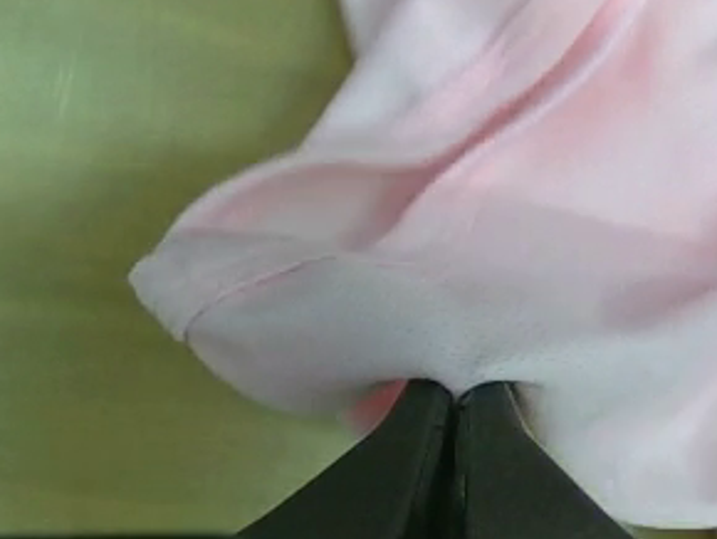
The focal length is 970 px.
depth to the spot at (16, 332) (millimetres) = 222
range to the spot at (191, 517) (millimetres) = 235
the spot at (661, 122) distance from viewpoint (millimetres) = 225
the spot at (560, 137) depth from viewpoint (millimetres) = 220
